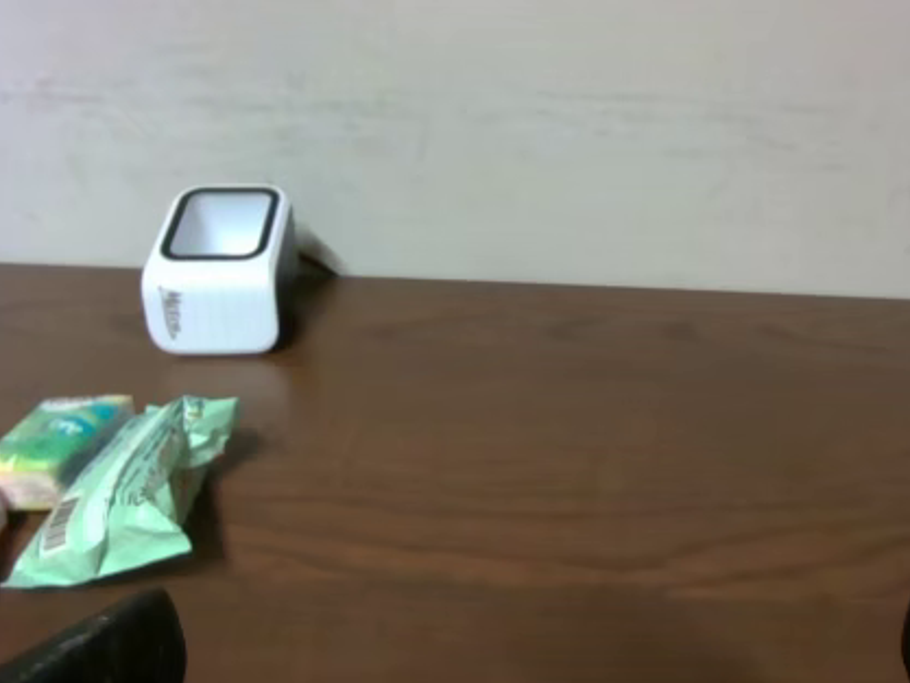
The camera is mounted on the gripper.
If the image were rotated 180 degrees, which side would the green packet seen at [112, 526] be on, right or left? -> Right
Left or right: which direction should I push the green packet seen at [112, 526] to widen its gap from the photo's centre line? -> Left
